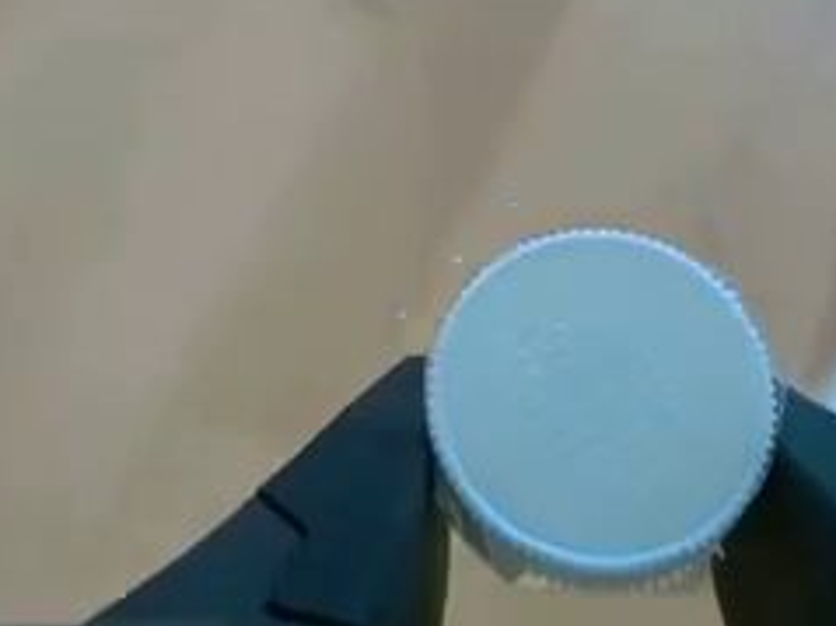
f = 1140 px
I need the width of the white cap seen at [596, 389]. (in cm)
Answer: 2.7 centimeters
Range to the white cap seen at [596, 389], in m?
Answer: About 0.086 meters.
